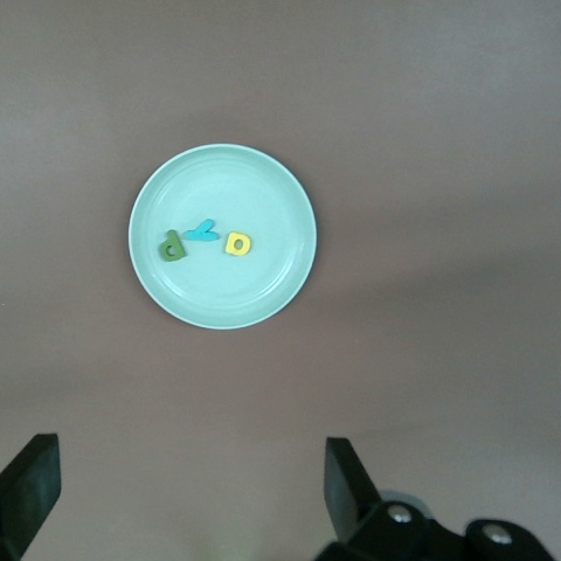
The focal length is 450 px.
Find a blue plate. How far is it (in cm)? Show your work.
Position in the image: (224, 227)
Edge pixels: (129, 236), (316, 236)
Size in the image = 316 - 129 = 187 px
Actual size ~ 19.8 cm
Depth = focal length * actual size / size in the image = 450 * 19.8 / 187 = 47.6 cm
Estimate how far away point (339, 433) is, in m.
0.57
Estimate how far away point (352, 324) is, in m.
0.53
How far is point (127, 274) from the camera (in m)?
0.52
